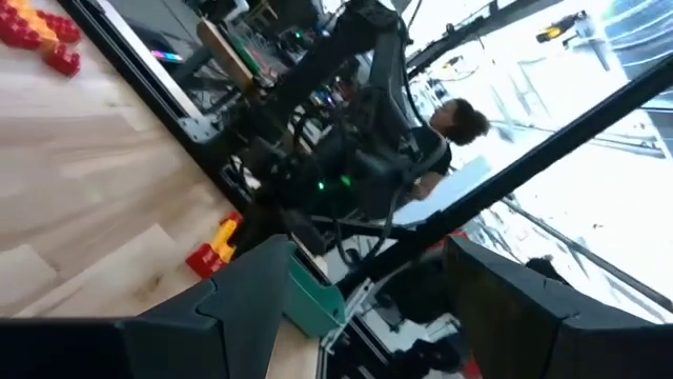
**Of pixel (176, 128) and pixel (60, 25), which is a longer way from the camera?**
pixel (176, 128)

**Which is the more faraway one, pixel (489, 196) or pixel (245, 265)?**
pixel (489, 196)

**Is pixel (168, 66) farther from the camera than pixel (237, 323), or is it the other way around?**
pixel (168, 66)

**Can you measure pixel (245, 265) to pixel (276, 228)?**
approximately 35.6 centimetres

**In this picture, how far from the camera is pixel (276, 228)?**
approximately 43.0 centimetres

